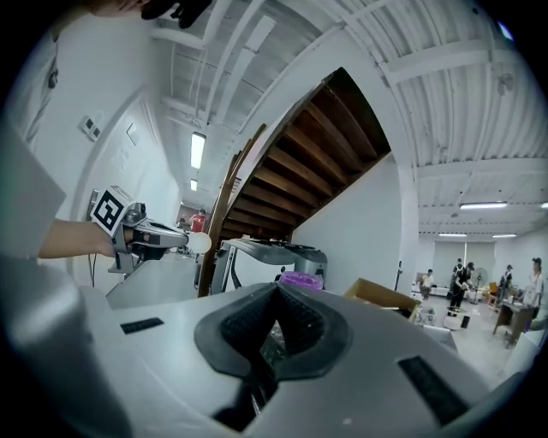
**Question:** What's the depth of the point at (384, 158) in this frame? (Unit: meters) No need to be exact. Reply in plain English.
**Answer:** From the lens, the point at (384, 158) is about 1.4 meters away.

**Question:** The point at (173, 272) is less than 4 meters from camera, true? Yes or no?
**Answer:** Yes.

**Question:** quick check: the point at (318, 227) or the point at (327, 103) closer to cam? Reply in plain English.
**Answer:** The point at (318, 227) and the point at (327, 103) differ in depth, and the closer of them is the point at (327, 103).

**Question:** How far is the point at (163, 215) from me, looking through this camera? (Unit: meters) No need to be exact. Reply in plain English.
**Answer:** The distance from the camera to the point at (163, 215) is 2.8 meters.

**Question:** What's the distance to the point at (354, 214) from the camera position? (Unit: meters) No need to be exact. Reply in plain English.
**Answer:** The point at (354, 214) lies at roughly 1.6 meters from the camera.

**Question:** What's the camera depth reading for the point at (333, 242)? (Unit: meters) No need to be exact. Reply in plain English.
**Answer:** The point at (333, 242) appears at a camera distance of 1.7 meters.

**Question:** Any idea how far the point at (163, 215) is from the point at (173, 272)? (Unit: meters) No need to be exact. Reply in plain English.
**Answer:** A straight line from the point at (163, 215) to the point at (173, 272) would be 1.6 meters long.

**Question:** Give an estimate of the distance between the point at (318, 227) and the point at (384, 158). (Unit: meters) No need to be exact. Reply in plain English.
**Answer:** Measured in 3D, the distance from the point at (318, 227) to the point at (384, 158) is 1.4 meters.

